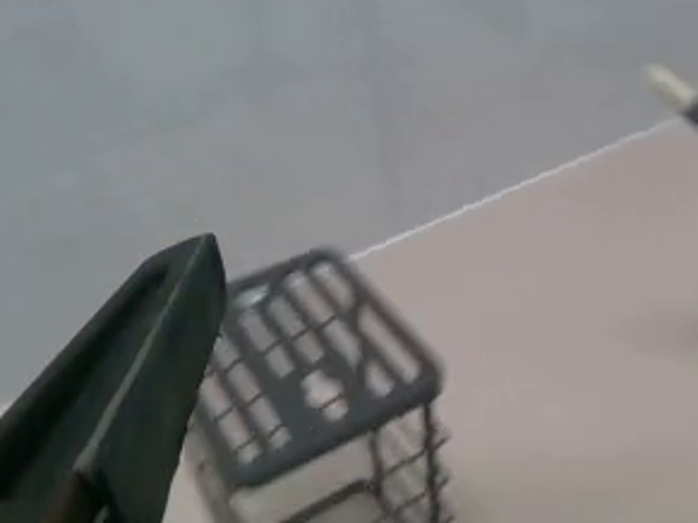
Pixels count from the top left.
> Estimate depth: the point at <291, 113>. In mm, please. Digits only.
807
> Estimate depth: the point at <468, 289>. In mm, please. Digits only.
819
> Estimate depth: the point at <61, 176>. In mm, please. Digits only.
720
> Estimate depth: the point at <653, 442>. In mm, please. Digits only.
591
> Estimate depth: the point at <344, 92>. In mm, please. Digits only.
828
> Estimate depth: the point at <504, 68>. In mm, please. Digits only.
924
